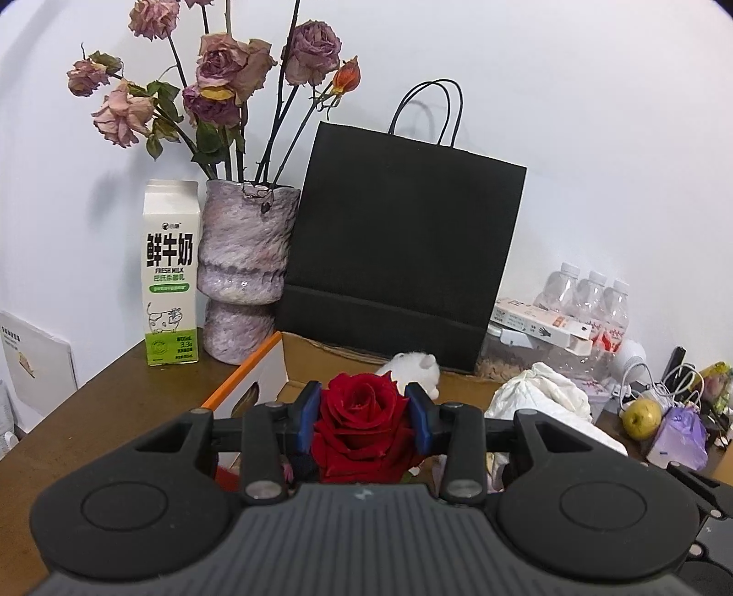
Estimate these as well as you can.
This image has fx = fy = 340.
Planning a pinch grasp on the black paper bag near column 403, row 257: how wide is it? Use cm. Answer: About 24.9 centimetres
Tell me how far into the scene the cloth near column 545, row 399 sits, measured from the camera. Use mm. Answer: About 145 millimetres
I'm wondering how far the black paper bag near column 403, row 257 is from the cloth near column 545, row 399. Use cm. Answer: About 26.8 centimetres
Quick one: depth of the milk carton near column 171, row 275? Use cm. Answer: About 36.2 centimetres
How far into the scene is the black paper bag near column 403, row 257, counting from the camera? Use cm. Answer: About 39.0 centimetres
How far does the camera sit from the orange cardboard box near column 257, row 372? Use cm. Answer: About 33.4 centimetres
